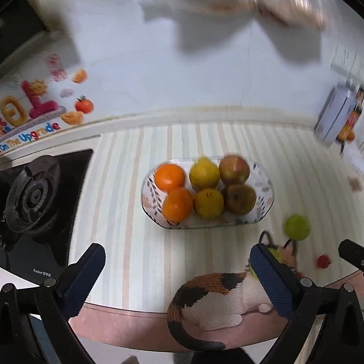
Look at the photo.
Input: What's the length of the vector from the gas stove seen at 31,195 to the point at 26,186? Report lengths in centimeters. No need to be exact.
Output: The distance is about 6 centimeters.
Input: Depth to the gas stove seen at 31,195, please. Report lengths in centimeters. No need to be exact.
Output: That's 39 centimeters.
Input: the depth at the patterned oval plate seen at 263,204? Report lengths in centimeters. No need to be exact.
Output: Looks like 34 centimeters.
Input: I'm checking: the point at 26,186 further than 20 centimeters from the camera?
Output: yes
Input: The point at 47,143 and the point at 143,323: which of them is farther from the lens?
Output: the point at 47,143
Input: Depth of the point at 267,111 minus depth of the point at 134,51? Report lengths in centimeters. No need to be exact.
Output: Depth difference is 15 centimeters.
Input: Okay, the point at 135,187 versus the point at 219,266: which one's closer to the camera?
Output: Looks like the point at 219,266.
